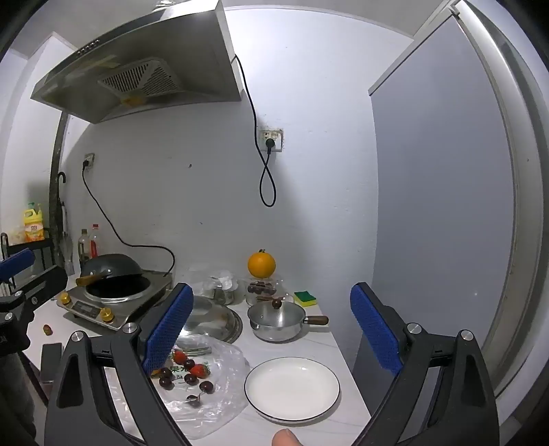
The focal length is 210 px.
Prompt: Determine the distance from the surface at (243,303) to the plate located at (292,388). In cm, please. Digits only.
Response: 46.0

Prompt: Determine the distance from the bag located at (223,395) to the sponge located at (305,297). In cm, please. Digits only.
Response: 53.8

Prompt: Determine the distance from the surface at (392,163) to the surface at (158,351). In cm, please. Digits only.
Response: 64.2

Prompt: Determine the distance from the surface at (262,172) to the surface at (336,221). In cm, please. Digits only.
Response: 35.7

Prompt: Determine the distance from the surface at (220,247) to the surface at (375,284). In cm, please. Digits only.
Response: 59.9

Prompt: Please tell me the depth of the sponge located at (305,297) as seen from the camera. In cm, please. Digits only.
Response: 77.8

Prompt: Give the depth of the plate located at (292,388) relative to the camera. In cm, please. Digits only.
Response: 33.4

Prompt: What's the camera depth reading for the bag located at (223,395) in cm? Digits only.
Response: 28.8

